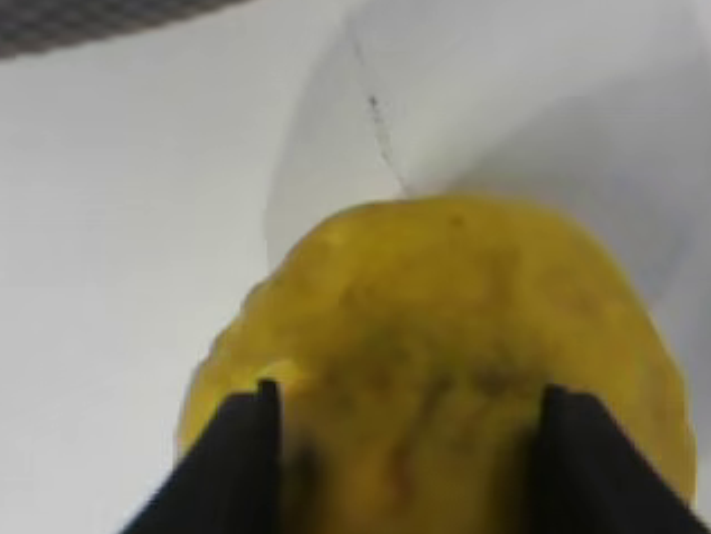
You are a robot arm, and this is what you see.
Question: Estimate depth: the spot at x=665, y=155. Answer in a sentence.
Answer: Looking through the camera, the spot at x=665, y=155 is about 193 mm away.

Question: Ranking the spot at x=707, y=68 and the spot at x=79, y=445 by distance from the camera, which comes out farther? Answer in a sentence.
Answer: Out of the spot at x=707, y=68 and the spot at x=79, y=445, the one further from the camera is the spot at x=79, y=445.

Question: I'm wondering how far the spot at x=72, y=263 is from the spot at x=438, y=427. Answer in a sentence.
Answer: The vector from the spot at x=438, y=427 to the spot at x=72, y=263 has a length of 120 mm.

Question: I'd like the distance from the camera to the spot at x=1, y=229. Answer in a sentence.
Answer: Seen from the camera, the spot at x=1, y=229 lies at a depth of 209 mm.

Question: Need depth of the spot at x=438, y=427 from the camera. Answer in a sentence.
Answer: The distance from the camera to the spot at x=438, y=427 comes out to 107 mm.

Question: what is distance between the spot at x=707, y=68 and the spot at x=665, y=155
Answer in a sentence.
Answer: A string stretched from the spot at x=707, y=68 to the spot at x=665, y=155 would measure 17 mm.

Question: please estimate depth for the spot at x=12, y=142
Answer in a sentence.
Answer: Looking through the camera, the spot at x=12, y=142 is about 203 mm away.

